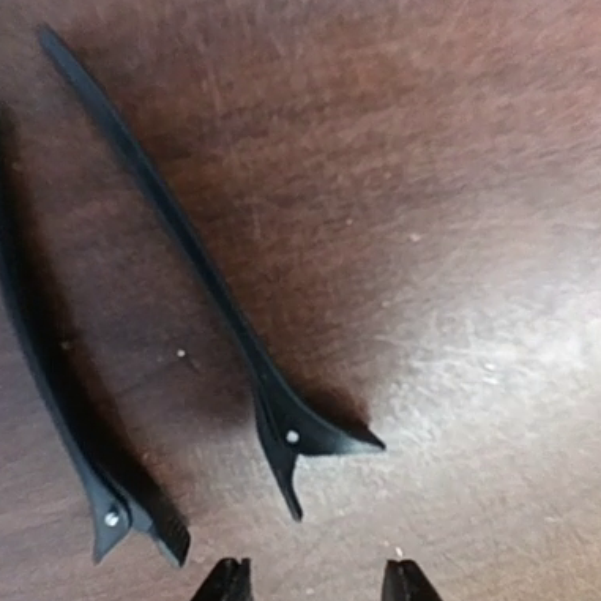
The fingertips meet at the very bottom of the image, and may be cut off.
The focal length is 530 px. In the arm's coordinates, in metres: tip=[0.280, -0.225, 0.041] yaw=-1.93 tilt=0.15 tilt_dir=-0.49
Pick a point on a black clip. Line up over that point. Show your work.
Black clip: pixel (292, 428)
Where the gripper would land: (314, 486)
Offset right in the picture ≈ -0.005 m
Offset up in the picture ≈ 0.021 m
Picture right, in the arm's axes = (cos(yaw), sin(yaw)) = (cos(-1.93), sin(-1.93)) = (-0.352, -0.936)
Picture up, in the arm's axes = (-sin(yaw), cos(yaw)) = (0.936, -0.352)
Move = offset right * picture right + offset up * picture up = -0.005 * (-0.352, -0.936) + 0.021 * (0.936, -0.352) = (0.021, -0.003) m
New position = tip + move = (0.280, -0.225) + (0.021, -0.003) = (0.301, -0.228) m
Distance to move = sqrt(0.021^2 + (-0.003)^2) = 0.021 m
Lined up to begin with (within 0.02 m)? 0.021 >= 0.02, so no
